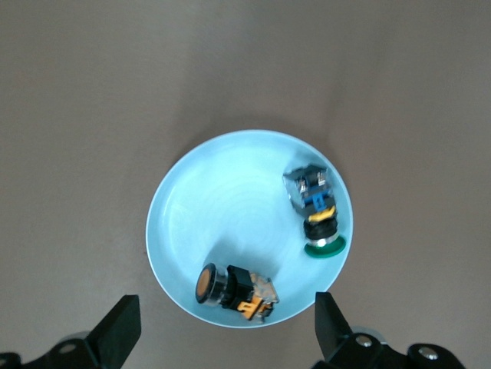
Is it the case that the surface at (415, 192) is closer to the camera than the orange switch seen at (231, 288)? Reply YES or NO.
NO

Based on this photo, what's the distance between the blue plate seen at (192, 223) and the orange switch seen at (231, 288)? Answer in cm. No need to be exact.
7 cm

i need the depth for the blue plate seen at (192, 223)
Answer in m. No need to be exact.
0.27 m

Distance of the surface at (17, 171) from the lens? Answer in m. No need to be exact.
0.24 m

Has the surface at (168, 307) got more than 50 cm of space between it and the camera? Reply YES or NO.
NO

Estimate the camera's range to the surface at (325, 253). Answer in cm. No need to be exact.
26 cm

